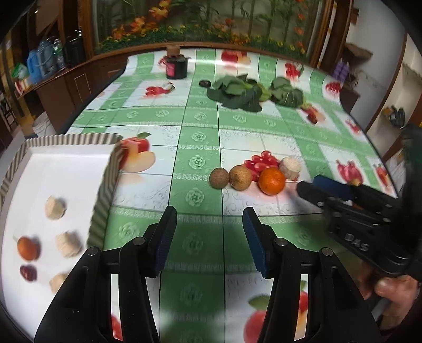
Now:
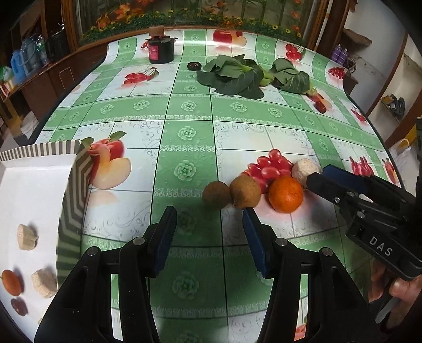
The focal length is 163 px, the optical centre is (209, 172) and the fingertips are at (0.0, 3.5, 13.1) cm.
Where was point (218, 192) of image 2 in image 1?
[220, 175]
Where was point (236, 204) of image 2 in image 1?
[233, 185]
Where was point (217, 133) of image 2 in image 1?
[222, 138]
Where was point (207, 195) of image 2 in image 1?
[213, 179]
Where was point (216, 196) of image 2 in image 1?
[219, 177]
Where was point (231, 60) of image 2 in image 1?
[236, 79]
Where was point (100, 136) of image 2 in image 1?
[128, 134]
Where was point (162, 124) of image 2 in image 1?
[180, 129]
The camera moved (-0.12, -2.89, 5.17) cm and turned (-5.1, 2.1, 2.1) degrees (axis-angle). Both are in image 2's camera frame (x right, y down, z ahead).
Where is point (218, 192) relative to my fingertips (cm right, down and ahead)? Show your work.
In image 1: (220, 175)
Lens distortion: small
Without the rotation = (220, 175) rotated by (5.1, -2.1, -2.1) degrees = (214, 160)
Parallax in y = 160 - 192 = -32 px
Pixels from centre = 160 - 172 = -12 px
Depth = (focal length · move down - pixels from centre · move ahead) / parallax = (163 · (-2.89) - (-12) · 5.17) / (-32) = (-471.07 - (-62.04)) / (-32) = -409.03 / (-32) = 12.8 cm
Right of the camera = (x - centre x) · depth / focal length = (218 - 209) · 12.8 / 163 = 0.7 cm
Down from the camera = (y - centre y) · depth / focal length = (192 - 172) · 12.8 / 163 = 1.6 cm
From the fingertips = (right, down, depth) - fingertips = (0.7, 1.6, 12.8) - (0.0, 3.5, 13.1) = (0.7, -1.9, -0.3) cm
Would closing now pinch that exact spot? no
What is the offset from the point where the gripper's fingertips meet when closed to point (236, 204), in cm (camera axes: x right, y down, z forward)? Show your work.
In image 1: (233, 185)
Lens distortion: small
Without the rotation = (233, 185) rotated by (5.1, -2.1, -2.1) degrees = (227, 170)
Parallax in y = 170 - 204 = -34 px
Pixels from centre = 170 - 172 = -2 px
Depth = (focal length · move down - pixels from centre · move ahead) / parallax = (163 · (-2.89) - (-2) · 5.17) / (-34) = (-471.07 - (-10.34)) / (-34) = -460.73 / (-34) = 13.6 cm
Right of the camera = (x - centre x) · depth / focal length = (236 - 209) · 13.6 / 163 = 2.3 cm
Down from the camera = (y - centre y) · depth / focal length = (204 - 172) · 13.6 / 163 = 2.7 cm
From the fingertips = (right, down, depth) - fingertips = (2.3, 2.7, 13.6) - (0.0, 3.5, 13.1) = (2.3, -0.8, 0.5) cm
Would closing now pinch that exact spot? maybe
